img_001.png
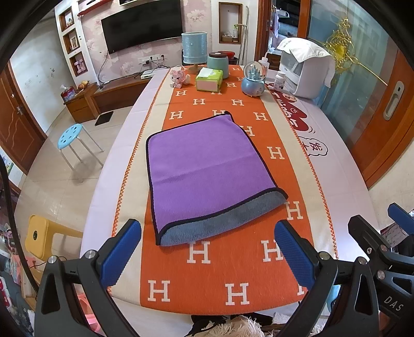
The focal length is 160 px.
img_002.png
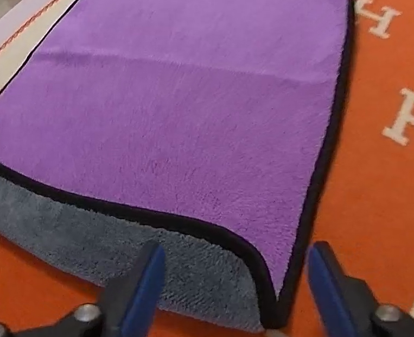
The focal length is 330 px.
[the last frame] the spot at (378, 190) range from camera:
17 centimeters
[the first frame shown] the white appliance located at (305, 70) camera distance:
49 centimeters
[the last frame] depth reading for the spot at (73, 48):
27 centimeters
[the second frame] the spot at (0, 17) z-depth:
209 centimeters
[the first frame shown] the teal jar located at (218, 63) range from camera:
62 centimeters
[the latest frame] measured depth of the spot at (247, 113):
20 centimeters
